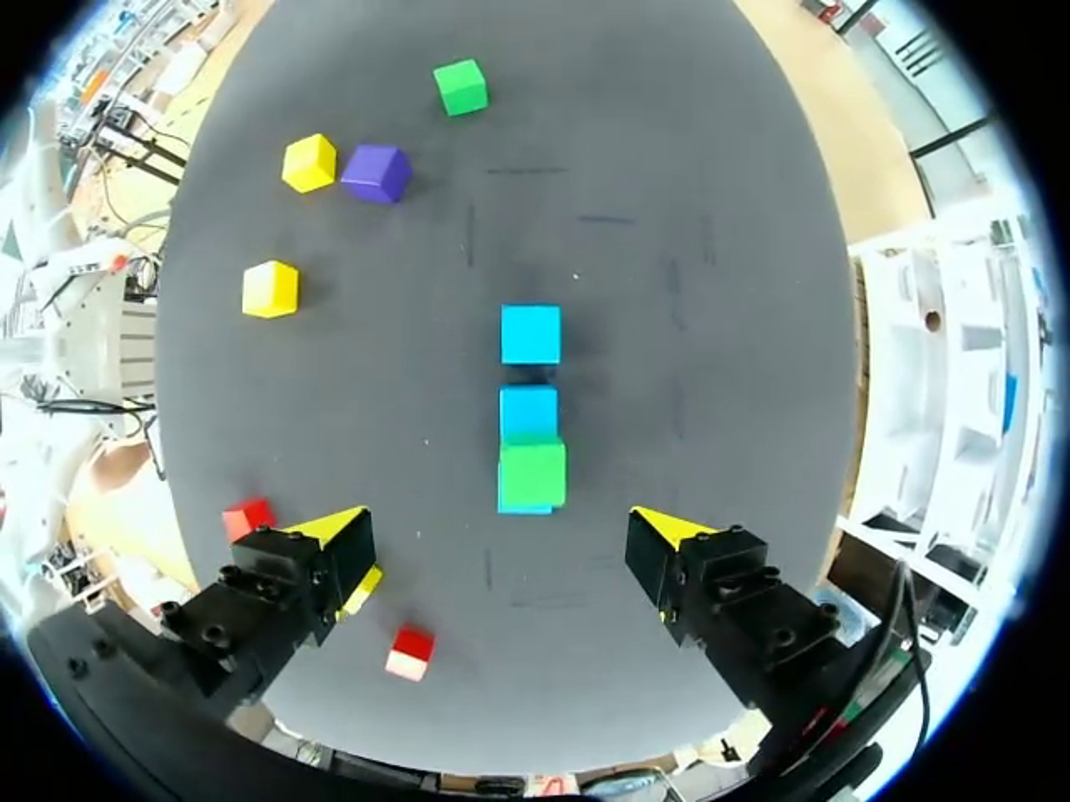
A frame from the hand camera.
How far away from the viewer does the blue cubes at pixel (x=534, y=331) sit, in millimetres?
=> around 181 millimetres
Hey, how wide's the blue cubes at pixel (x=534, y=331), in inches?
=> around 1.2 inches
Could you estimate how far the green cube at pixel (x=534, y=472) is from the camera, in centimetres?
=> around 15.5 centimetres
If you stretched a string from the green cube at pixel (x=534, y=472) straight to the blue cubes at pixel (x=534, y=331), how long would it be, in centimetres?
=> around 7.2 centimetres
